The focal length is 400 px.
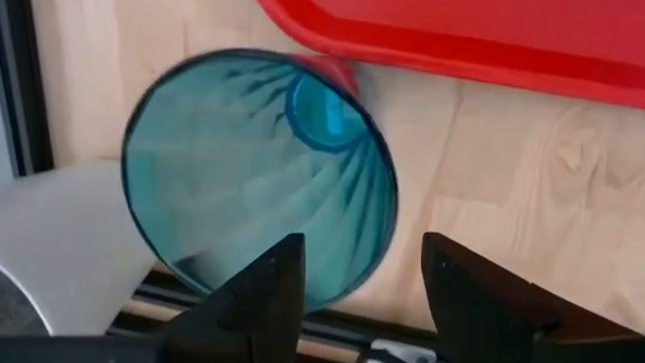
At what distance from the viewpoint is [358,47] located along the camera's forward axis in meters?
0.224

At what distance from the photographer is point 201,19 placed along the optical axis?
0.253 meters

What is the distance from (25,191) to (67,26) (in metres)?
0.119

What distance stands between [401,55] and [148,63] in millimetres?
168

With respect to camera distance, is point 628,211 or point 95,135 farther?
point 95,135

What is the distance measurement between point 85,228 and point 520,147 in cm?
26.2

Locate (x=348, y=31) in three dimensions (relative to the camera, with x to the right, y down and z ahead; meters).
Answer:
(0.015, -0.087, 0.231)

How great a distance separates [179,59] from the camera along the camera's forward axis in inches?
10.42

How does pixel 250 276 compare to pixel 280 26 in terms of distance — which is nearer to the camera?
pixel 250 276

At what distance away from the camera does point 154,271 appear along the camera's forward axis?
1.032ft

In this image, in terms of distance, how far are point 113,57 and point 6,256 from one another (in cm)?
14.9

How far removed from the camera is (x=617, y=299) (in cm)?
27.0

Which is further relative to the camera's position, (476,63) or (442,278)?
(476,63)

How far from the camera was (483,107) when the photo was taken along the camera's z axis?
0.793 ft

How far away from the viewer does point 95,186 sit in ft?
0.851

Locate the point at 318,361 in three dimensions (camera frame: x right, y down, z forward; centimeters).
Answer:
(-0.3, 14.0, 31.0)

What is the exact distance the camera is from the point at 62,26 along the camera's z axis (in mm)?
271
